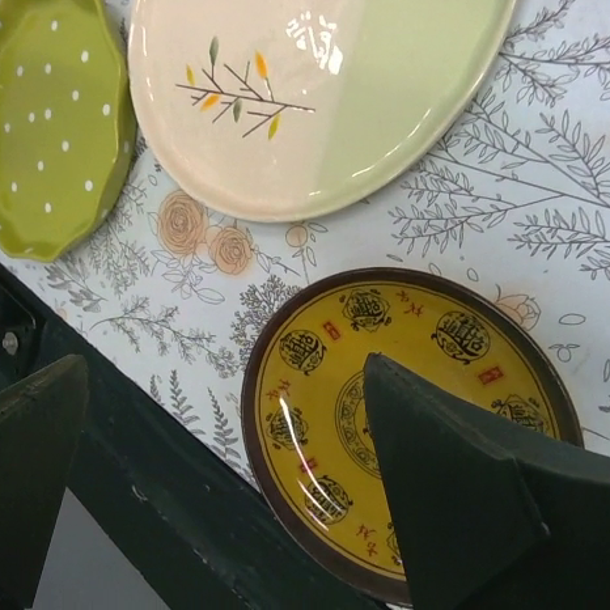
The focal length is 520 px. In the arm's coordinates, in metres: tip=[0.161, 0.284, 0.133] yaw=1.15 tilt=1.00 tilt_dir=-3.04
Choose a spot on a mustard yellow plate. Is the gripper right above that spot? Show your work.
Mustard yellow plate: at (305, 426)
Where the gripper would land: (376, 332)
Gap right in the image: about -0.038 m
Gap up in the image: about -0.052 m
Image right, in the arm's axes = (cos(yaw), sin(yaw)) = (cos(1.15), sin(1.15)) = (0.408, 0.913)
Image up, in the arm's axes = (-sin(yaw), cos(yaw)) = (-0.913, 0.408)
Move = gap right * image right + gap up * image up = -0.038 * (0.408, 0.913) + (-0.052) * (-0.913, 0.408) = (0.032, -0.056) m
Goal = tip + move = (0.161, 0.284) + (0.032, -0.056) = (0.193, 0.228) m
Length of the move = sqrt(0.032^2 + (-0.056)^2) = 0.064 m
Lined up (within 0.02 m)? 0.064 >= 0.02, so no
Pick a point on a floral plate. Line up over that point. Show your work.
Floral plate: at (288, 96)
Where the gripper would land: (376, 332)
Gap right in the image: about -0.043 m
Gap up in the image: about 0.114 m
Image right, in the arm's axes = (cos(yaw), sin(yaw)) = (cos(1.15), sin(1.15)) = (0.408, 0.913)
Image up, in the arm's axes = (-sin(yaw), cos(yaw)) = (-0.913, 0.408)
Move = gap right * image right + gap up * image up = -0.043 * (0.408, 0.913) + 0.114 * (-0.913, 0.408) = (-0.122, 0.007) m
Goal = tip + move = (0.161, 0.284) + (-0.122, 0.007) = (0.039, 0.291) m
Length of the move = sqrt((-0.122)^2 + 0.007^2) = 0.122 m
Lined up already (within 0.02 m)? 0.122 >= 0.02, so no
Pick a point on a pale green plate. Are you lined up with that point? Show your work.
Pale green plate: at (47, 109)
Where the gripper would land: (376, 332)
Gap right in the image: about -0.240 m
Gap up in the image: about 0.145 m
Image right, in the arm's axes = (cos(yaw), sin(yaw)) = (cos(1.15), sin(1.15)) = (0.408, 0.913)
Image up, in the arm's axes = (-sin(yaw), cos(yaw)) = (-0.913, 0.408)
Move = gap right * image right + gap up * image up = -0.240 * (0.408, 0.913) + 0.145 * (-0.913, 0.408) = (-0.230, -0.160) m
Goal = tip + move = (0.161, 0.284) + (-0.230, -0.160) = (-0.069, 0.124) m
Length of the move = sqrt((-0.230)^2 + (-0.160)^2) = 0.280 m
Lined up (within 0.02 m)? 0.280 >= 0.02, so no
